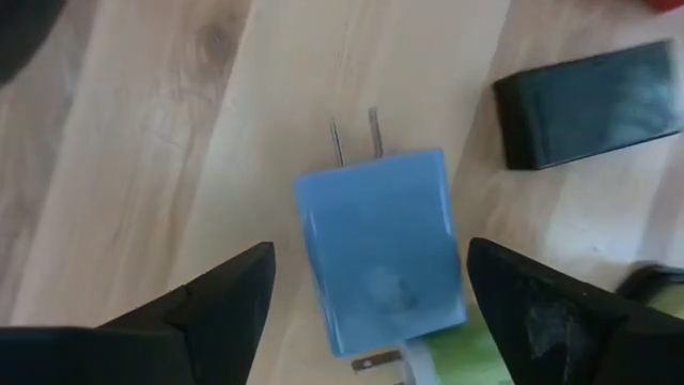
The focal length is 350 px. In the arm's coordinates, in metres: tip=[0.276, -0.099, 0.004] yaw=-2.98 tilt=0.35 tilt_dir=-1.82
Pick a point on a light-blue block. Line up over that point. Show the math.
Light-blue block: at (379, 251)
Where the gripper would land: (376, 256)
Offset right in the image ~ -0.001 m
Offset up in the image ~ 0.003 m
Image right, in the arm's axes = (cos(yaw), sin(yaw)) = (cos(-2.98), sin(-2.98)) = (-0.987, -0.161)
Image up, in the arm's axes = (-sin(yaw), cos(yaw)) = (0.161, -0.987)
Move = offset right * image right + offset up * image up = -0.001 * (-0.987, -0.161) + 0.003 * (0.161, -0.987) = (0.001, -0.003) m
Goal = tip + move = (0.276, -0.099) + (0.001, -0.003) = (0.277, -0.102) m
Distance to move = sqrt(0.001**2 + (-0.003)**2) = 0.003 m
Lined up already (within 0.02 m)? 0.003 < 0.02, so yes
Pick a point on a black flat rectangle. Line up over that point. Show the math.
Black flat rectangle: at (587, 102)
Where the gripper would land: (376, 256)
Offset right in the image ~ 0.073 m
Offset up in the image ~ 0.051 m
Image right, in the arm's axes = (cos(yaw), sin(yaw)) = (cos(-2.98), sin(-2.98)) = (-0.987, -0.161)
Image up, in the arm's axes = (-sin(yaw), cos(yaw)) = (0.161, -0.987)
Move = offset right * image right + offset up * image up = 0.073 * (-0.987, -0.161) + 0.051 * (0.161, -0.987) = (-0.064, -0.062) m
Goal = tip + move = (0.276, -0.099) + (-0.064, -0.062) = (0.212, -0.161) m
Distance to move = sqrt((-0.064)**2 + (-0.062)**2) = 0.089 m
Lined up already (within 0.02 m)? 0.089 >= 0.02, so no
